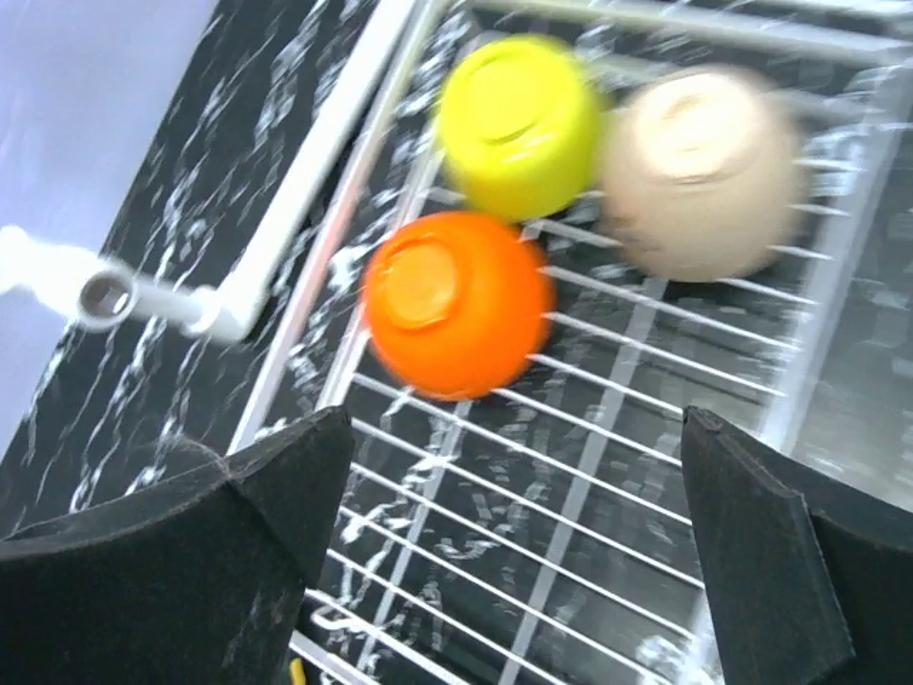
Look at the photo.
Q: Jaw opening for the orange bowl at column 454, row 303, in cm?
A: Around 10.5 cm across.
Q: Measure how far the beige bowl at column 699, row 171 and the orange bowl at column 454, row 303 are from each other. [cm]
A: Looks like 13.9 cm.
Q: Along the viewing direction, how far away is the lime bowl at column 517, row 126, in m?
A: 0.343 m.
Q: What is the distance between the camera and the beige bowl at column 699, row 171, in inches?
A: Around 11.5 in.
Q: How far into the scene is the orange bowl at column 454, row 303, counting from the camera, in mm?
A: Looks like 327 mm.
